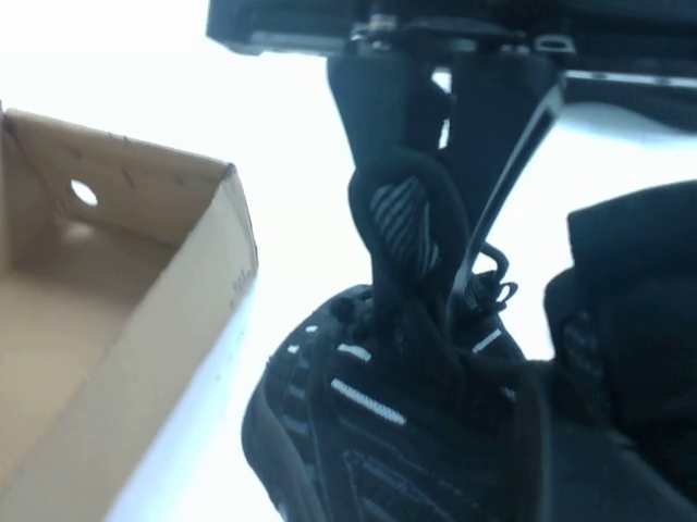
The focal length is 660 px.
[request] For this photo, is pixel 27,164 or pixel 184,48 closer to the camera?
a. pixel 184,48 b. pixel 27,164
[reply] b
[request] Pixel 164,257: more than 120 cm from the lens or not?
a. No b. Yes
[reply] a
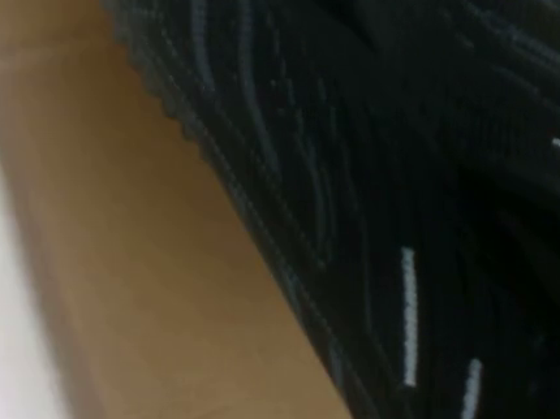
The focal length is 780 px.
[request] Pixel 18,316: more than 49 cm from the lens or not?
a. No b. Yes
[reply] a
